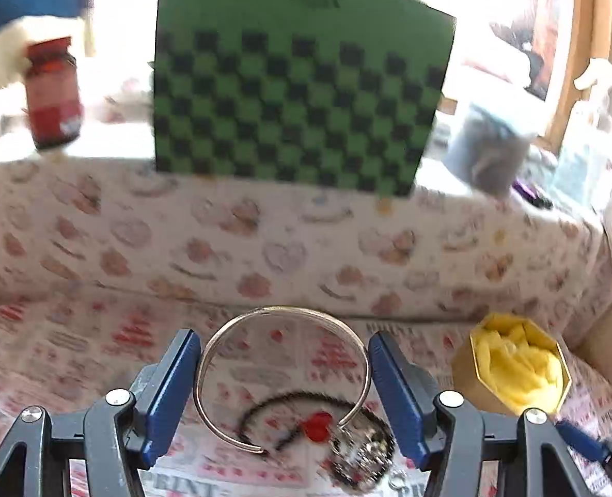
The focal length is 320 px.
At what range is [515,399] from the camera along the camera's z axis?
217 mm

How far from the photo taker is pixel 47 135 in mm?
194

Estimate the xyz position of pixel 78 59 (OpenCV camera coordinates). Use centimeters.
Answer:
(-19.8, -17.2, 19.0)

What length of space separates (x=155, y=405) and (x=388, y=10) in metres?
0.20

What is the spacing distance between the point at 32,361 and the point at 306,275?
261 mm

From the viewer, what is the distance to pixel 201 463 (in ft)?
0.53

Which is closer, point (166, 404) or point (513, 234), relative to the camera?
point (166, 404)

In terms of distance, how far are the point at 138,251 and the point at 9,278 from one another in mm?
204

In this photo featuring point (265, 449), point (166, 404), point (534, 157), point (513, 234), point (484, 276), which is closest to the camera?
point (166, 404)

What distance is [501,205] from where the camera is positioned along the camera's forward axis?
9.81 inches

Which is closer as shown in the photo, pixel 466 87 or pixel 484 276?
pixel 466 87

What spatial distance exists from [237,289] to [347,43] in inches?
8.65

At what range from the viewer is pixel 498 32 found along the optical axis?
0.33 meters

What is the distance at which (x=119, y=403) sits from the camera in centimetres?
6.5

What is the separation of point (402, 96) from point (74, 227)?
278mm

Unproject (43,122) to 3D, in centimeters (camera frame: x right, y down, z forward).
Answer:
(-22.1, -11.1, 18.6)

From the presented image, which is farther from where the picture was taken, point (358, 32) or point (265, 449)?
point (265, 449)

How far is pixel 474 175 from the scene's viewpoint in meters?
0.26

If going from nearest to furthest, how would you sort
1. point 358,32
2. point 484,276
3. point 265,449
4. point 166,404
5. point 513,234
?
point 166,404, point 358,32, point 265,449, point 513,234, point 484,276

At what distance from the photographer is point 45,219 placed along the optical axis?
21.7 cm

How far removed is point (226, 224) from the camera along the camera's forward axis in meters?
0.24

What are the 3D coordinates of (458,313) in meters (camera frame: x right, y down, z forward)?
(0.173, 0.071, 0.324)

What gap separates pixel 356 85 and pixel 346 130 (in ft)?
0.09
